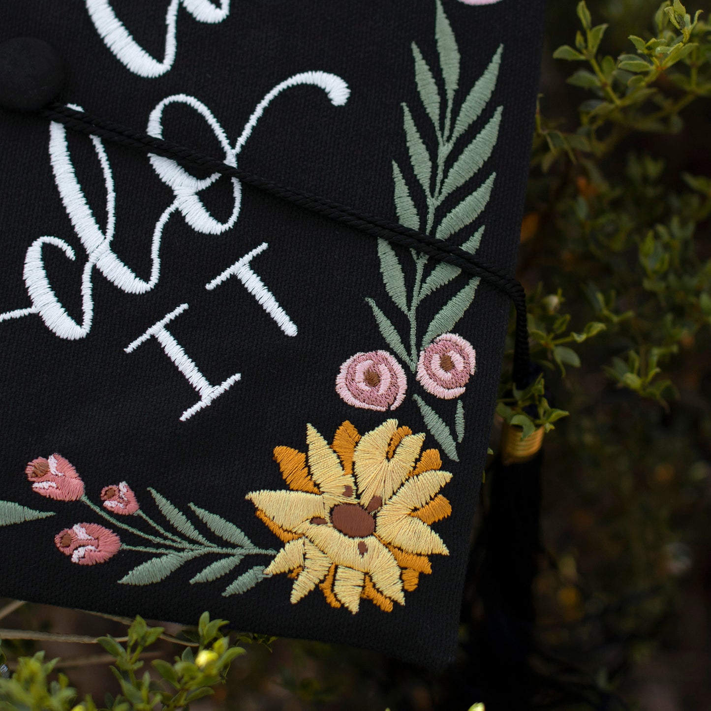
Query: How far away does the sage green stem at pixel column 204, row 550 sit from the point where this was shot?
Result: 0.225 meters or so.
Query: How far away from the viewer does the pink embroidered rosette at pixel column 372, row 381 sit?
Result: The camera is 0.225 meters from the pink embroidered rosette at pixel column 372, row 381.
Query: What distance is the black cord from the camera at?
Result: Somewhere near 0.222 meters.
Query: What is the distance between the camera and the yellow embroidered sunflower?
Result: Around 0.226 meters.
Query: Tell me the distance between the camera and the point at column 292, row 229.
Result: It's about 0.226 meters away.
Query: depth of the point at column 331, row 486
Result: Somewhere near 0.226 meters.
